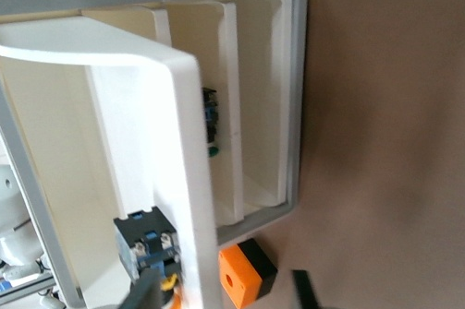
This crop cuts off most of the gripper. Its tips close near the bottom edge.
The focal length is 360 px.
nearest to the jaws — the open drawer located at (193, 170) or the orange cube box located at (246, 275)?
the open drawer

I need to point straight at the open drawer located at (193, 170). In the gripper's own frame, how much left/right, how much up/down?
left: 0.015 m, then up: 0.059 m

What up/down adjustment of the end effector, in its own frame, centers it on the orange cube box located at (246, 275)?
down: 0.146 m

